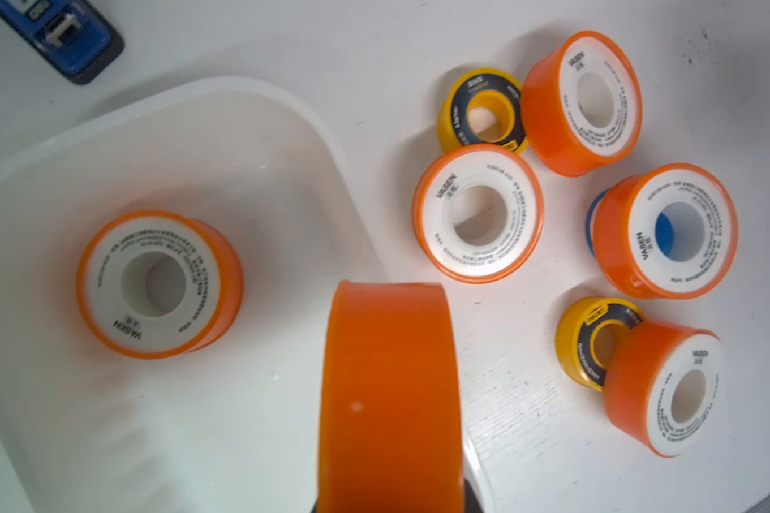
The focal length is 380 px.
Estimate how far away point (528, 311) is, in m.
0.242
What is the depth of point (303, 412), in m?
0.219
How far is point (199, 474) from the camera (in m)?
0.211
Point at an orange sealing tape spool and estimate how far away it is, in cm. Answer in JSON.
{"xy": [391, 475], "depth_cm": 6.8}
